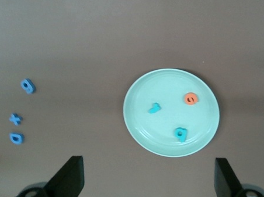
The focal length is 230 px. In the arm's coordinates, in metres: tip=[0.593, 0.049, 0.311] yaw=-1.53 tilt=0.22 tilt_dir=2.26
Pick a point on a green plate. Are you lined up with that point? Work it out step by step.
Green plate: pixel (138, 126)
Where the gripper would land: (185, 74)
Gap right in the image: about -0.103 m
Gap up in the image: about -0.124 m
Image right, in the arm's axes = (cos(yaw), sin(yaw)) = (cos(-1.53), sin(-1.53)) = (0.041, -0.999)
Image up, in the arm's axes = (-sin(yaw), cos(yaw)) = (0.999, 0.041)
Move = gap right * image right + gap up * image up = -0.103 * (0.041, -0.999) + (-0.124) * (0.999, 0.041) = (-0.128, 0.098) m
New position = tip + move = (0.593, 0.049) + (-0.128, 0.098) = (0.465, 0.147) m
Length of the move = sqrt((-0.128)^2 + 0.098^2) = 0.161 m
Lined up (within 0.02 m)? 0.161 >= 0.02, so no
